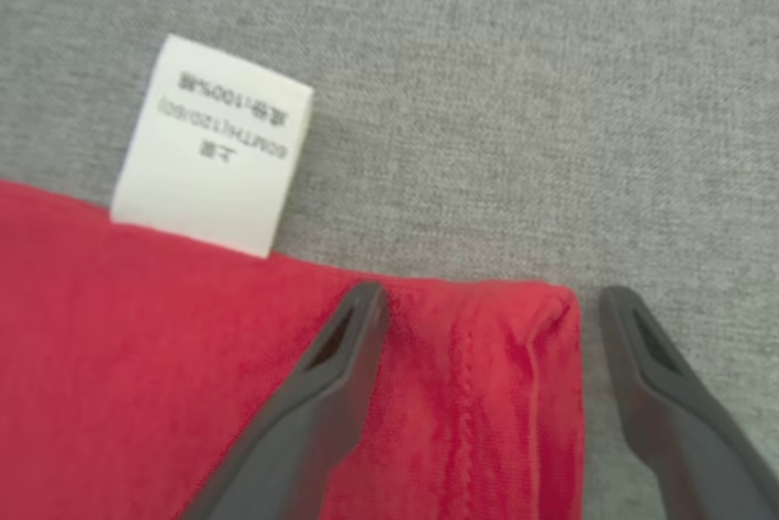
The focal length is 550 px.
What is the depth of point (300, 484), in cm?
6.9
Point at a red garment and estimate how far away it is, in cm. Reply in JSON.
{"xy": [34, 355], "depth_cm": 8.7}
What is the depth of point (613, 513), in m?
0.087
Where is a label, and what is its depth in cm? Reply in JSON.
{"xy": [190, 192], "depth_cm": 8.9}
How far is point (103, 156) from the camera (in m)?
0.099
